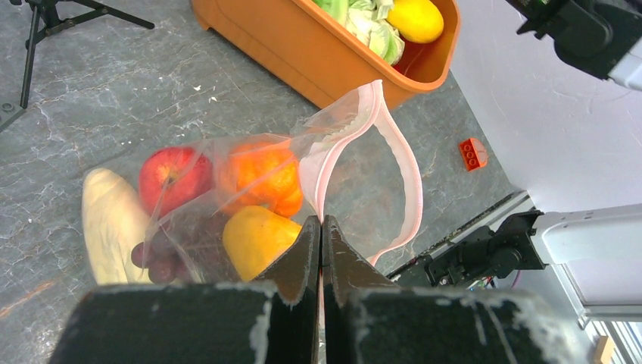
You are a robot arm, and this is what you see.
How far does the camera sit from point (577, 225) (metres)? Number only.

0.415

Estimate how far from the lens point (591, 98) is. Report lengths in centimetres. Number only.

62.2

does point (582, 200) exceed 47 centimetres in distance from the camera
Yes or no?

Yes

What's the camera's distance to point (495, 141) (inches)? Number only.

30.9

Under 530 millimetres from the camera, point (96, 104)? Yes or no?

Yes

